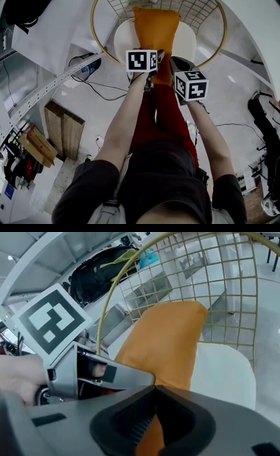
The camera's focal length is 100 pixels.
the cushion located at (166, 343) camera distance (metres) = 0.15
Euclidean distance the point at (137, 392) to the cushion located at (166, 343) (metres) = 0.09
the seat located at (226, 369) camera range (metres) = 0.17
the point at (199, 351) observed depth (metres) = 0.24
